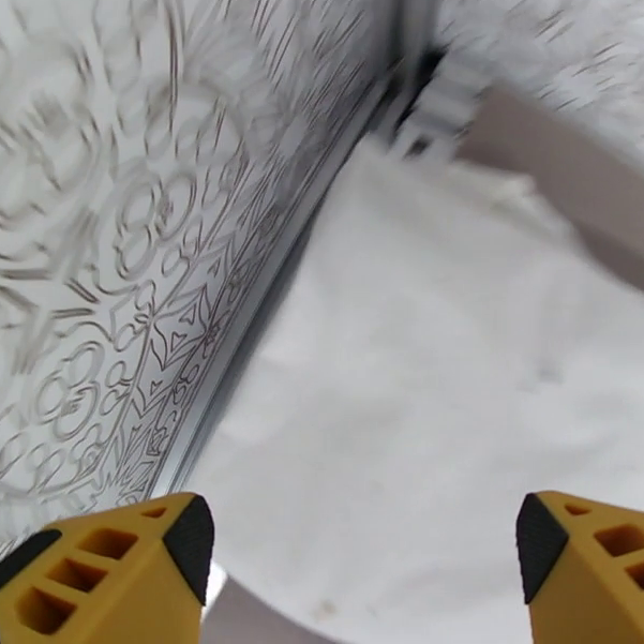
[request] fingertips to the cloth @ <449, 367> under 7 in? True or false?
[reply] True
